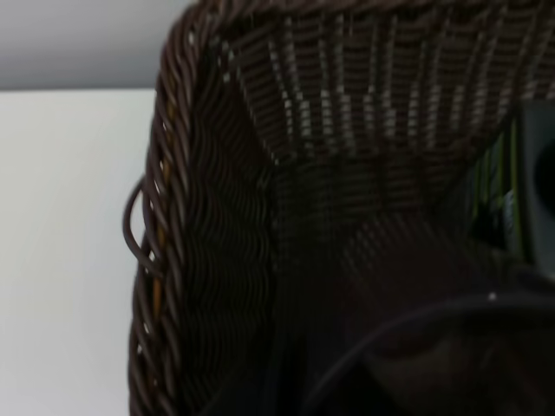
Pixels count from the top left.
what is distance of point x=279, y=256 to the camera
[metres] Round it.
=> 0.25 m.
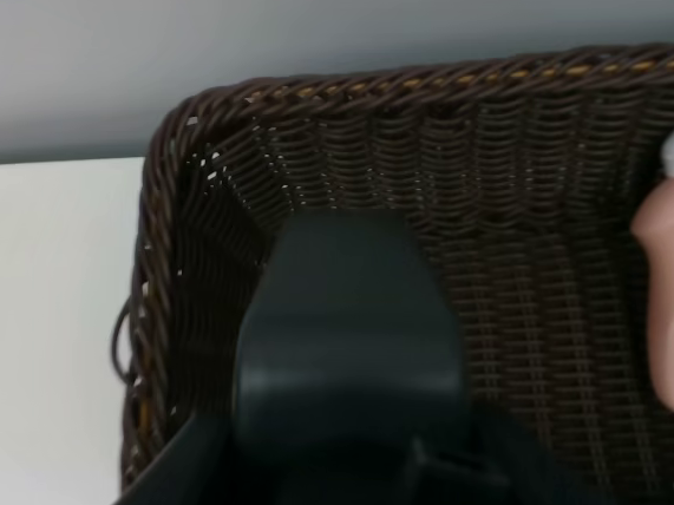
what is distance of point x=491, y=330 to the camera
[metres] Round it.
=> 0.32 m.
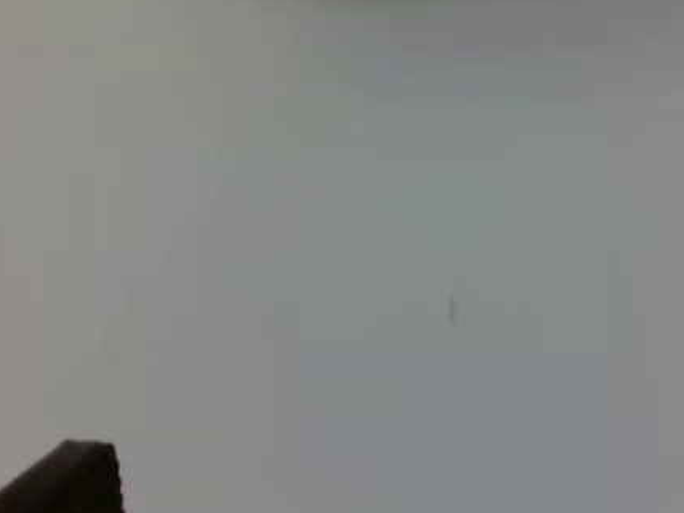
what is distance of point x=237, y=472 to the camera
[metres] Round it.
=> 0.41 m.
